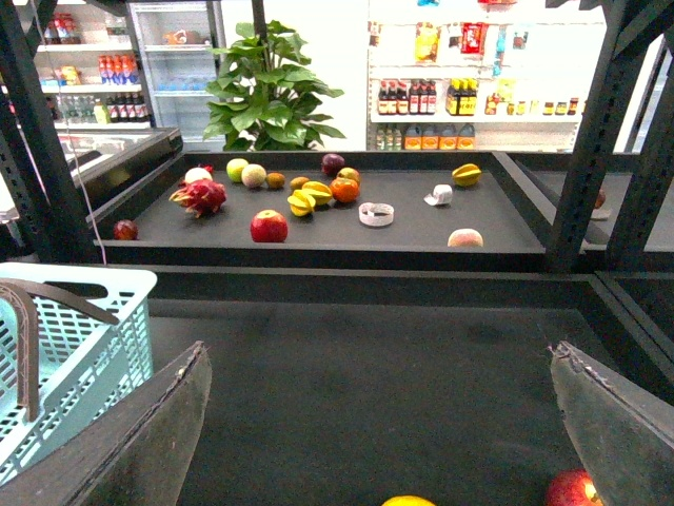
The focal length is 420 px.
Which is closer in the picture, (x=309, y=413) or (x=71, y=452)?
(x=71, y=452)

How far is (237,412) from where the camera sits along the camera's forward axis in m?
0.620

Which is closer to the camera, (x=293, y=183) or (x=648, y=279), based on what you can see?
(x=648, y=279)

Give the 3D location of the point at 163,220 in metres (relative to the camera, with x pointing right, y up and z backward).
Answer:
(-0.497, 0.106, -1.195)

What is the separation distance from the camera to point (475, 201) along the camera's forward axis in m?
1.246

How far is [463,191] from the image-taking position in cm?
131.1

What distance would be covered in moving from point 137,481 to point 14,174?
3.210 feet

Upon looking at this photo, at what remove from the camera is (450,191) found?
47.72 inches

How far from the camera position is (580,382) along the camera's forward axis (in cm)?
8.8

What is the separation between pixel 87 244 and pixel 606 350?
1076 mm

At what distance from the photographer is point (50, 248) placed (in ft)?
2.969

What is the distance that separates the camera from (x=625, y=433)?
3.00 inches

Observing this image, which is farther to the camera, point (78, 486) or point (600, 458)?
point (600, 458)

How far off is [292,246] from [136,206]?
0.590 metres

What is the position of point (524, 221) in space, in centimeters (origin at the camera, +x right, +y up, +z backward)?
(50.4, 9.7, -112.5)

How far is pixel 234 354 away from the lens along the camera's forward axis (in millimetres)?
724

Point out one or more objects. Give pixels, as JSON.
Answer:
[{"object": "red apple", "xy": [571, 490]}]

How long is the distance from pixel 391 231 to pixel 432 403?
55.2 centimetres
